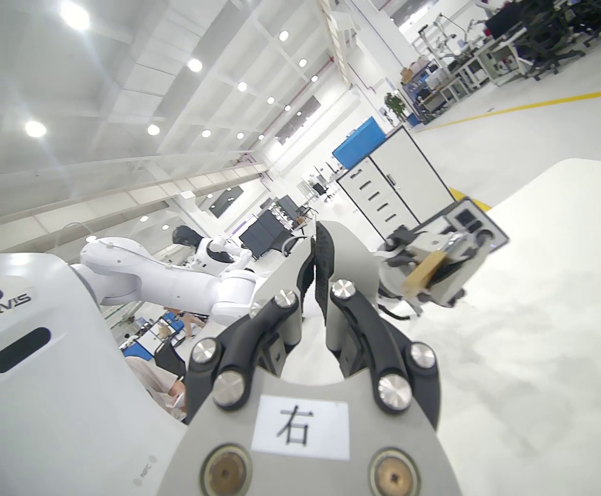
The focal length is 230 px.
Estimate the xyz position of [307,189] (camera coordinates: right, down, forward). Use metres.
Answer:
(0.137, -1.082, 5.591)

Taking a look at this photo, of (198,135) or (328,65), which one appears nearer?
(198,135)

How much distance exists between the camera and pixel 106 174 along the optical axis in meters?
3.762

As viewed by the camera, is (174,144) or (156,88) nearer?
(156,88)

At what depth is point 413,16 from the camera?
4.954m

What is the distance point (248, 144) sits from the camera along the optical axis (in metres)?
6.274

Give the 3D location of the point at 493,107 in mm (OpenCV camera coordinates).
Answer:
(2945, -1928, 3292)

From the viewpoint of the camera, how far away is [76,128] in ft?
9.308

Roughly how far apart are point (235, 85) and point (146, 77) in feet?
6.083

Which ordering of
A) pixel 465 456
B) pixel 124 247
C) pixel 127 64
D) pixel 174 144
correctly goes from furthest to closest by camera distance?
1. pixel 174 144
2. pixel 127 64
3. pixel 124 247
4. pixel 465 456

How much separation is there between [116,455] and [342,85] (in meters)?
7.081

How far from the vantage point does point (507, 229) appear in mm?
413

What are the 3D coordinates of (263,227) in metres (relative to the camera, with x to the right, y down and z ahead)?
(-0.672, -0.114, 3.871)

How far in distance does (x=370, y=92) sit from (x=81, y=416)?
7.012 meters

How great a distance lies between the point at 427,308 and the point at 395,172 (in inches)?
73.68

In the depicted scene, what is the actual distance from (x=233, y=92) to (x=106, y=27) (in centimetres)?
253.9

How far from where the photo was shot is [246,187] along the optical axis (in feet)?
19.273

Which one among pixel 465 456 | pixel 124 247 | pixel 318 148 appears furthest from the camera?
pixel 318 148

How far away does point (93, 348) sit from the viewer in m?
0.306

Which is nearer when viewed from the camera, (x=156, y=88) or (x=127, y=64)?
(x=127, y=64)

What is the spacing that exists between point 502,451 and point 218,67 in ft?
16.612

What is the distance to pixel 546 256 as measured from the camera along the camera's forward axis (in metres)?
0.315

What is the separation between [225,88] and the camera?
4330 millimetres
